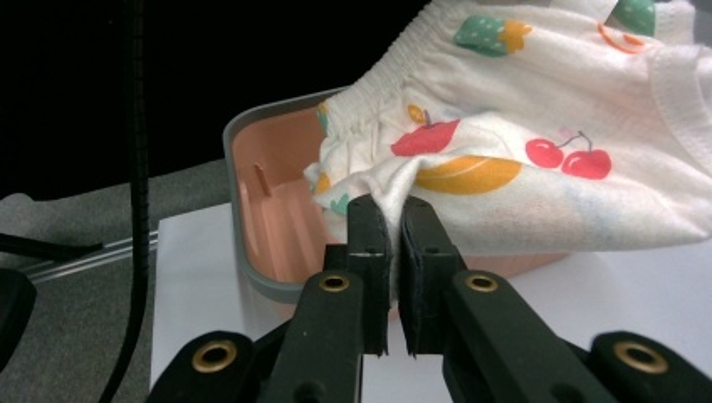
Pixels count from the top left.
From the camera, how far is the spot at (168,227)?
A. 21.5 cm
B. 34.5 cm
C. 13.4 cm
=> B
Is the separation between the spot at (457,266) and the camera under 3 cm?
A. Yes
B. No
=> B
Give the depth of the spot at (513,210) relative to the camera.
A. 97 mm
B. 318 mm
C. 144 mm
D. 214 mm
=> A
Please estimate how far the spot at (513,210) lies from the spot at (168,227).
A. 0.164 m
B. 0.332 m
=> B
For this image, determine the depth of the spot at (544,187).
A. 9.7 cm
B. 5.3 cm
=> A
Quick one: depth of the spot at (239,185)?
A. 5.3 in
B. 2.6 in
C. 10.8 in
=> C
